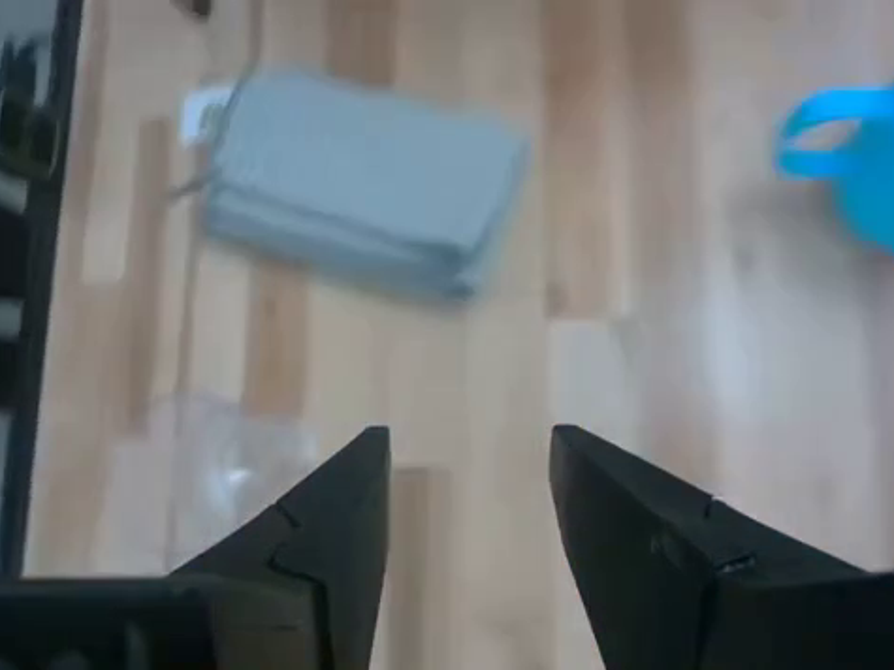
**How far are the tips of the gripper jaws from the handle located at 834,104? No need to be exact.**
24 centimeters

